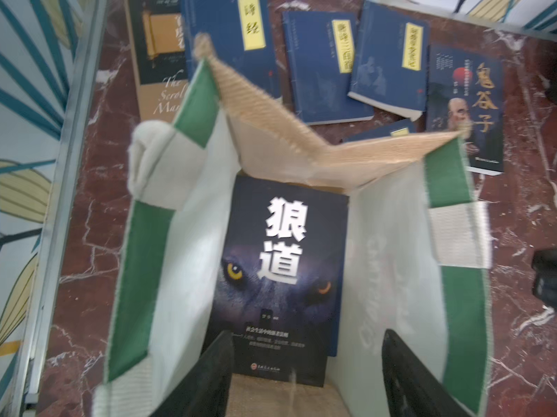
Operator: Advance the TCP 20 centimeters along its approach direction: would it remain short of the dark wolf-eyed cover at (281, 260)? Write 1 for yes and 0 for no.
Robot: 0
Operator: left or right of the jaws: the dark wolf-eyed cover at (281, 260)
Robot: Hmm, left.
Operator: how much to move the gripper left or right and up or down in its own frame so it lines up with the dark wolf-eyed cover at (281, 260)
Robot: It's 3.2 centimeters to the left and 9.5 centimeters down in the gripper's frame.
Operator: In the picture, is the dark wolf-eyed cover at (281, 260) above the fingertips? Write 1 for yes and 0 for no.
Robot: 1.
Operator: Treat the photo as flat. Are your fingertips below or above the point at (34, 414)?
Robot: In the photo, the fingertips are above the point at (34, 414).
